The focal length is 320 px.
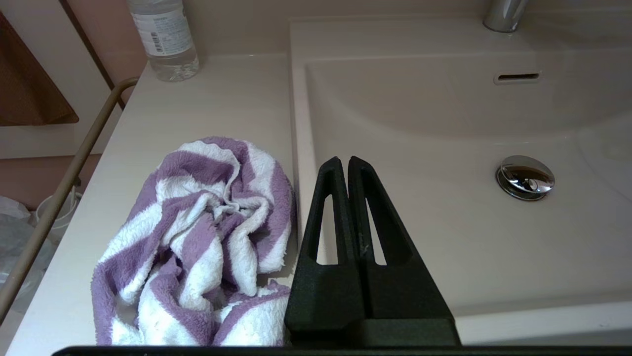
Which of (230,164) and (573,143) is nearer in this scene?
(230,164)

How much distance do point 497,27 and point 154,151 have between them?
0.502 m

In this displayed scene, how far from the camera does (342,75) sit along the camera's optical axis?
435 mm

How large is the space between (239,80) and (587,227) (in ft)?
1.640

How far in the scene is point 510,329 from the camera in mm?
191

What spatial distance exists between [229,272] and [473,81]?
0.411 metres

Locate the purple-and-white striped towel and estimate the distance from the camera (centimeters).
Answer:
[197,247], 21.8 centimeters

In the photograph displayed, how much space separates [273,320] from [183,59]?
42.7 centimetres

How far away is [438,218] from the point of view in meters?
0.382

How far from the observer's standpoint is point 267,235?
0.245m

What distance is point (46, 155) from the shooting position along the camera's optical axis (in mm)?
721

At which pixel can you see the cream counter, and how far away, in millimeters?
[212,103], 460 millimeters

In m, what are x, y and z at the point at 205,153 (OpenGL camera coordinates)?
(-0.104, 0.026, -0.299)

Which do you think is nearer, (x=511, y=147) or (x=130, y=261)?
(x=130, y=261)

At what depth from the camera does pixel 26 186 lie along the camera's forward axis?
2.540 feet

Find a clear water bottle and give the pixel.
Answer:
[166, 36]

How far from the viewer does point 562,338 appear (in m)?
0.189

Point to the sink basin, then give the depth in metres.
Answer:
(444, 148), 0.461 metres

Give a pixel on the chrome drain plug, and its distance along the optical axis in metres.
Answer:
[525, 176], 0.415 metres

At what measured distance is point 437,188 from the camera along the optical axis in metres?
0.414

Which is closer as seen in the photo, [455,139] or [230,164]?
[230,164]

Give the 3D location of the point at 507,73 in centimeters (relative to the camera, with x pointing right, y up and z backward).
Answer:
(26.6, 15.0, -44.5)
